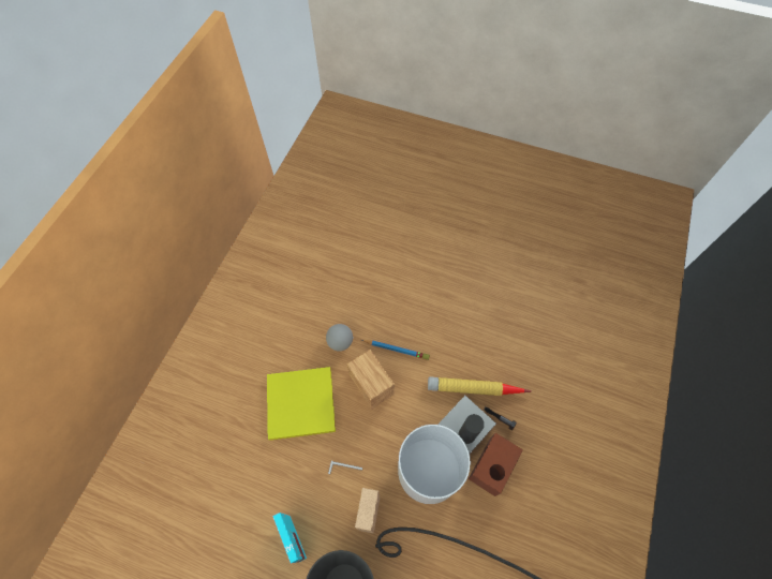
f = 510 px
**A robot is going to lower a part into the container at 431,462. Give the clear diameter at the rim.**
3.2 inches

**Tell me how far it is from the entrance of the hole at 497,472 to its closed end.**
1.3 inches

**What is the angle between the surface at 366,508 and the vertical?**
90°

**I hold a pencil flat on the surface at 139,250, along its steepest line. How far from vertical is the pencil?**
0°

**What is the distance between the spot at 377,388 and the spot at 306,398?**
4.4 inches

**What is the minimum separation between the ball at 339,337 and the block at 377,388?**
1.2 inches

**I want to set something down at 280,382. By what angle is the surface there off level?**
0°

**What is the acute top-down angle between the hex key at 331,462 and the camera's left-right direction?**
11°

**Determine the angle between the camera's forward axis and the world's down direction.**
27°

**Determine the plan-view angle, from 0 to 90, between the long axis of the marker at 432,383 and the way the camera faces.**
85°

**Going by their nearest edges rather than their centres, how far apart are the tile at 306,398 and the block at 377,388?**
1.0 inches

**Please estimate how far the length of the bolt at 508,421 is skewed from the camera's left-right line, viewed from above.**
33°

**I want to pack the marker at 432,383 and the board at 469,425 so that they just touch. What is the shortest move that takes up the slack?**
0.2 inches

